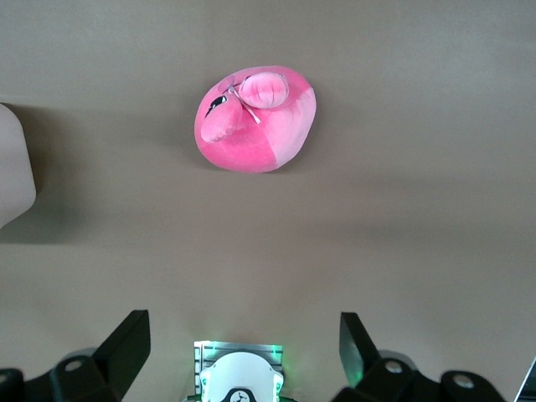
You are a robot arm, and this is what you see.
1. Forward gap along the approach axis between gripper tips and the toy seen at (254, 119)?
Estimated 0.242 meters.
2. Looking through the wrist camera, do I go up or down to face the toy seen at (254, 119) head-on?
It's up.
